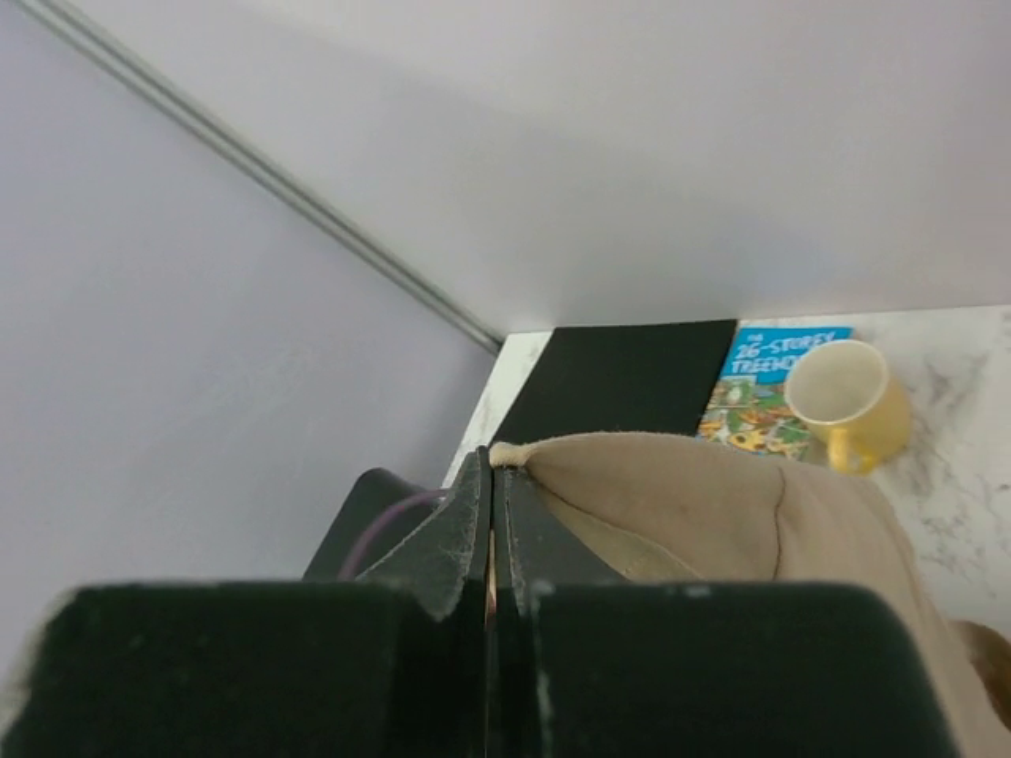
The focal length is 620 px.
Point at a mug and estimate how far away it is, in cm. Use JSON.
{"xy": [844, 390], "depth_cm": 53.4}
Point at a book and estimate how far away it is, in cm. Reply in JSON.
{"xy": [749, 417], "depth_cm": 64.0}
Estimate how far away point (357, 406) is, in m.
0.96
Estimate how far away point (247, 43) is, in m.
0.63
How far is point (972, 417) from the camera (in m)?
0.52
